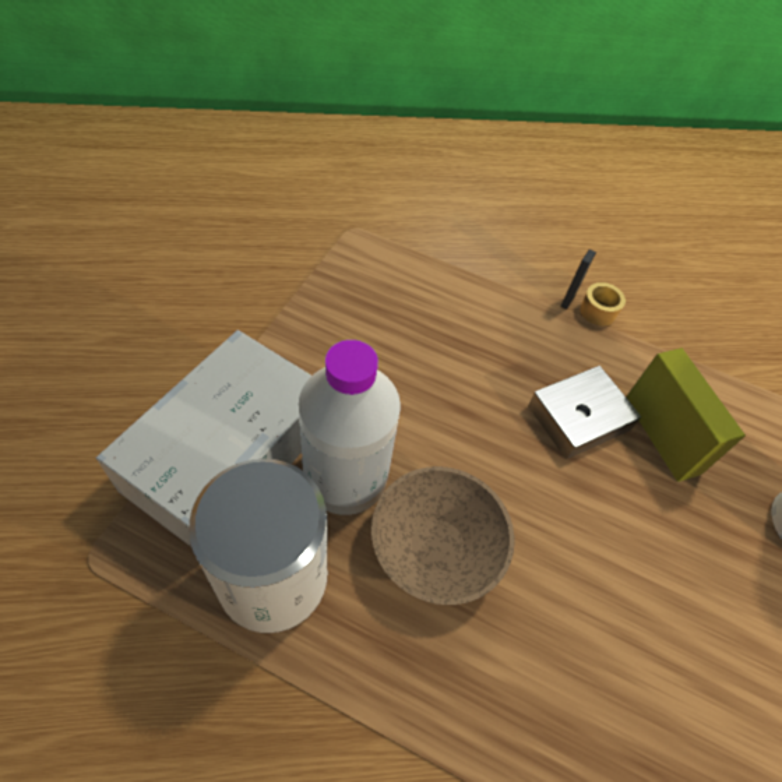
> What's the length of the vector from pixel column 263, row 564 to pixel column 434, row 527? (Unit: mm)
~166 millimetres
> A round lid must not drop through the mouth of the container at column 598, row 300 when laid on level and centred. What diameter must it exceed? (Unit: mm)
~27 millimetres
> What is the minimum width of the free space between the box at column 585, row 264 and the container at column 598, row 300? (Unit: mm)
~8 millimetres
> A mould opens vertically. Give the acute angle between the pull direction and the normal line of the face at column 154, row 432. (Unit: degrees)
~0°
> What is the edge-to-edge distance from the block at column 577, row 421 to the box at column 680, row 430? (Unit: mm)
~11 millimetres
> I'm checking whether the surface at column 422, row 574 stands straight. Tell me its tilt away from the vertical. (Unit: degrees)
~54°
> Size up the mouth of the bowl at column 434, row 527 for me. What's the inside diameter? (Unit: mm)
~92 millimetres
